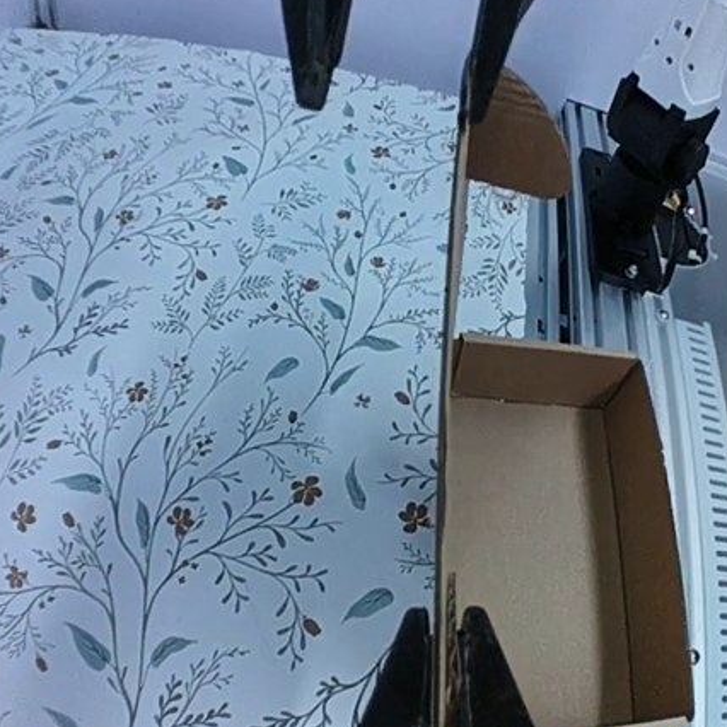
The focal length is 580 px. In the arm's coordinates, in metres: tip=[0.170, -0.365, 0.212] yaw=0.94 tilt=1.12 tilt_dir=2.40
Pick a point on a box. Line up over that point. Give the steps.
Box: at (557, 531)
Spot straight below the gripper: (347, 692)
Offset right in the picture ≈ 0.088 m
Offset up in the picture ≈ 0.074 m
Picture right, in the arm's axes = (cos(yaw), sin(yaw)) = (cos(0.94), sin(0.94)) = (0.590, 0.808)
Picture up, in the arm's axes = (-sin(yaw), cos(yaw)) = (-0.808, 0.590)
Move = offset right · picture right + offset up · picture up = 0.088 · (0.590, 0.808) + 0.074 · (-0.808, 0.590) = (-0.008, 0.115) m
Goal = tip + move = (0.170, -0.365) + (-0.008, 0.115) = (0.162, -0.250) m
Length of the move = √((-0.008)² + 0.115²) = 0.115 m
Lined up before moving (within 0.02 m)? 0.115 ≥ 0.02, so no
